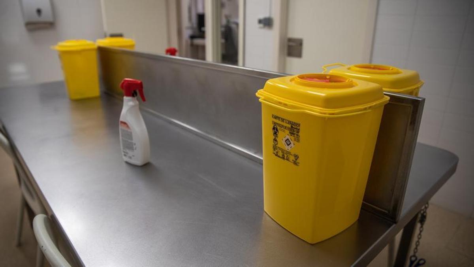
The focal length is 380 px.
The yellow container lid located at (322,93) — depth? ~677 mm.
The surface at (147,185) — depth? ~999 mm.
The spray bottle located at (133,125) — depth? ~1065 mm.
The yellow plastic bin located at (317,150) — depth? ~706 mm.
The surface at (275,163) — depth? ~796 mm.
